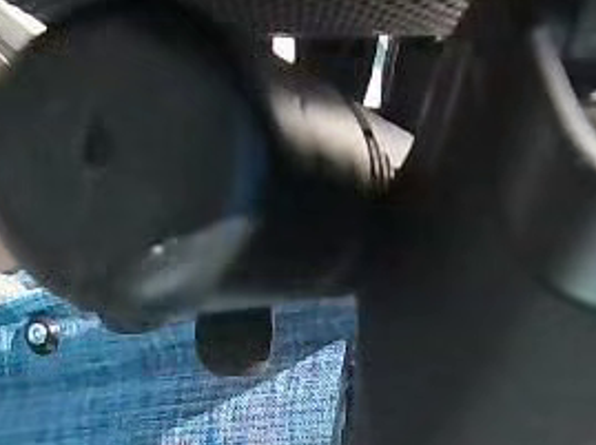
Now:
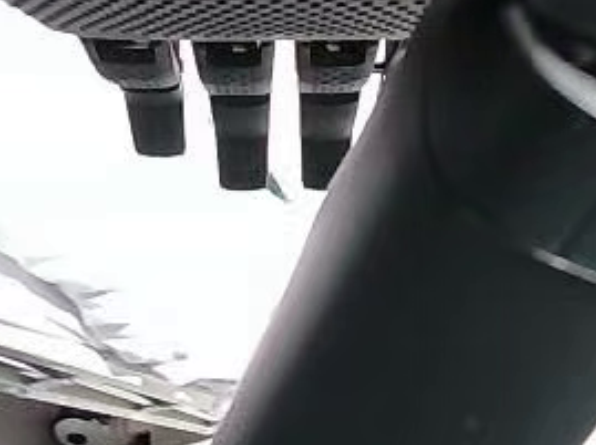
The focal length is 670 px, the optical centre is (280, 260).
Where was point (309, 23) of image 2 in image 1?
on the gripper
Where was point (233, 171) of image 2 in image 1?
moved
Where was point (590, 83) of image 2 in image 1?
moved
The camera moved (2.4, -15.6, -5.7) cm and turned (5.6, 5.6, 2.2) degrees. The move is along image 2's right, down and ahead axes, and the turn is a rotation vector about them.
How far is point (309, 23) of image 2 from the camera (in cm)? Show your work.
In image 1: it moves with the camera, so can't triangulate
Depth by eye: about 7.6 cm
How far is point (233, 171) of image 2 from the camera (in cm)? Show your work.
In image 1: it moved, so can't triangulate
Depth by eye: about 19.4 cm
